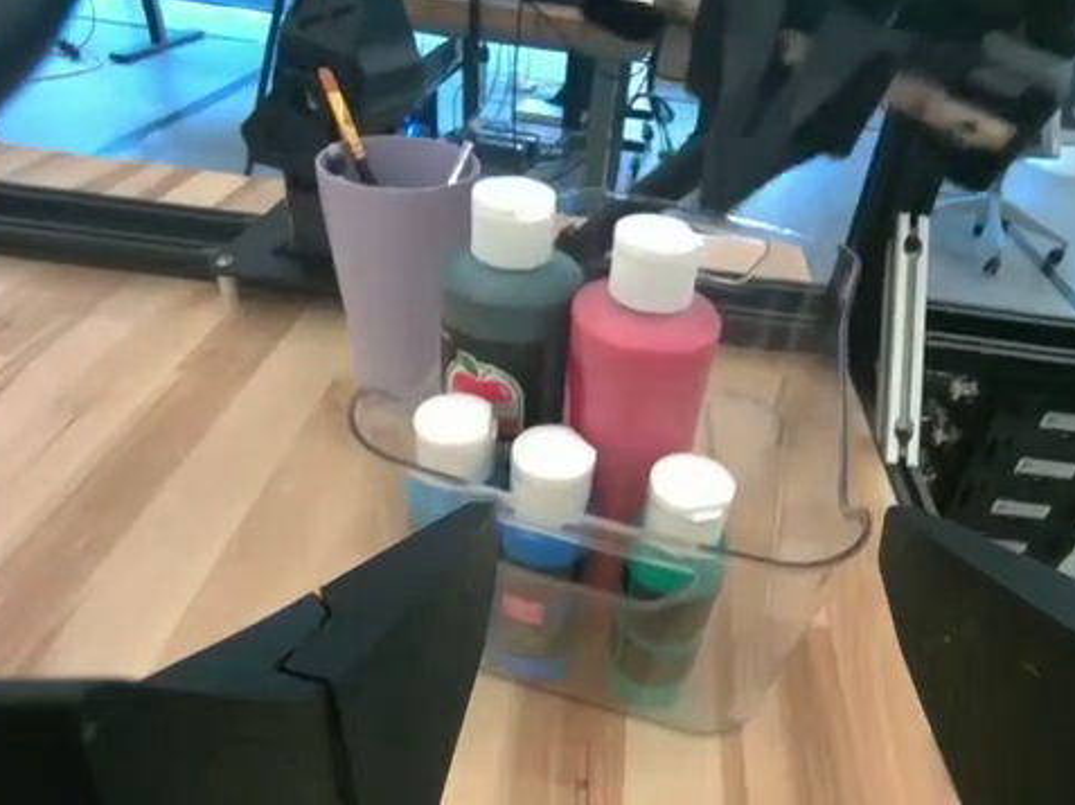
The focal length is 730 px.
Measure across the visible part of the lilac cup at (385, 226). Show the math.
True size ≈ 13.0 cm
Edges: (356, 382), (403, 136)
Apparent size = √((403 - 356)² + (382 - 136)²) = 250 px
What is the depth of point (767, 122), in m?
0.249
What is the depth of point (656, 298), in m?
0.226
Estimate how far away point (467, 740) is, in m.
0.259
